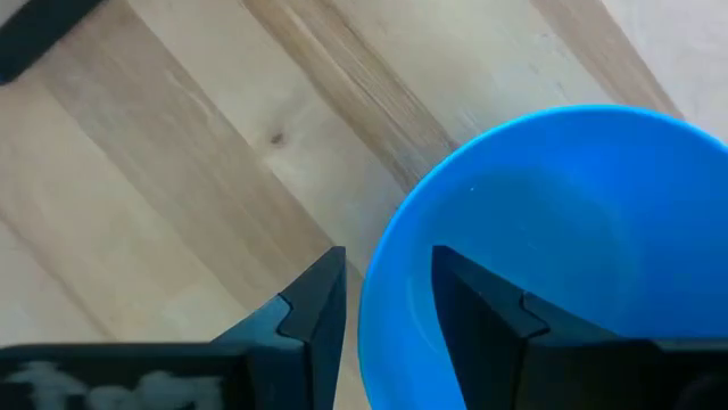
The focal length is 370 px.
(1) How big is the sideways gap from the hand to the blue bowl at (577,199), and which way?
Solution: Right 6.7 centimeters.
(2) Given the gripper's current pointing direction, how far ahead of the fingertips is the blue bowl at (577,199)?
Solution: 3.0 centimeters.
